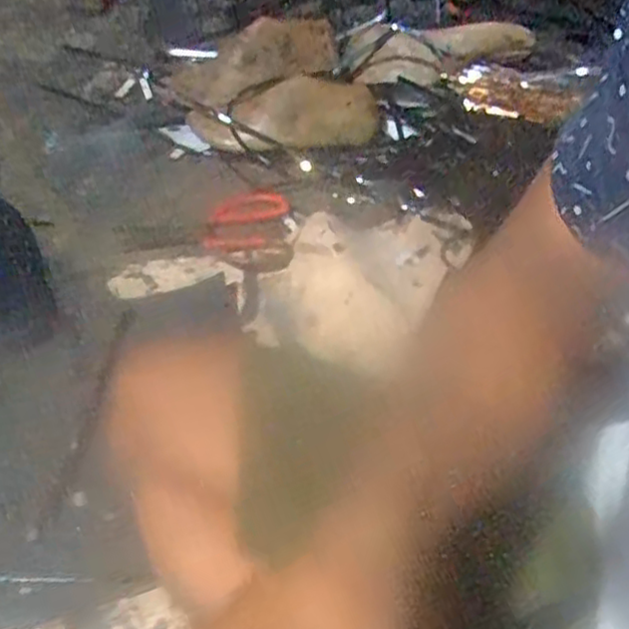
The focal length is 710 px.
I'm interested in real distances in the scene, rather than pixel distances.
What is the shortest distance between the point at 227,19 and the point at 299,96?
243 mm

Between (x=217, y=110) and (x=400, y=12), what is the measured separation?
0.388 m

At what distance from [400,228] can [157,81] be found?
0.378 m

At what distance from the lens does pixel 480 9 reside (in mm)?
1129

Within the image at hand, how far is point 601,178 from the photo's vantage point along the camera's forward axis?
1.007ft

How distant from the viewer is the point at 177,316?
0.681m

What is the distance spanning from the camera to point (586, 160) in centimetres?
31.5

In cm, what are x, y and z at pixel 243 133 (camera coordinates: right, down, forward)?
(-8.5, -21.7, 85.7)

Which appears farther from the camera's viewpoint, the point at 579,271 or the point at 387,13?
the point at 387,13

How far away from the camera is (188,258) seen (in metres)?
0.739

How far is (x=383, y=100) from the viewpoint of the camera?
2.917ft

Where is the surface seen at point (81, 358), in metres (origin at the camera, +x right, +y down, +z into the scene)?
(-0.208, 0.039, 0.637)

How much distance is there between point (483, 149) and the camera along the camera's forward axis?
0.843 meters

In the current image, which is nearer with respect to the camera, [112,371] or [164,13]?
[112,371]

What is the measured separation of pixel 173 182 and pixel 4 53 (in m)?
0.263

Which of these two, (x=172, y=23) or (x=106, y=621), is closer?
(x=106, y=621)

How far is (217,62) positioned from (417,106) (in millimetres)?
252

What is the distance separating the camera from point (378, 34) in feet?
3.072

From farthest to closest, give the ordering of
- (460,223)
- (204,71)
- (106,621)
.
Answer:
(204,71) > (460,223) > (106,621)

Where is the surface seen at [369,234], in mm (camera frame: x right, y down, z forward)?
(59, -86, 772)

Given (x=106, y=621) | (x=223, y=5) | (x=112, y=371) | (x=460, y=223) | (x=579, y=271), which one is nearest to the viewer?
(x=579, y=271)

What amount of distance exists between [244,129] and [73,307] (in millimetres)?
323

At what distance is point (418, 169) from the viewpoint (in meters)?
0.837
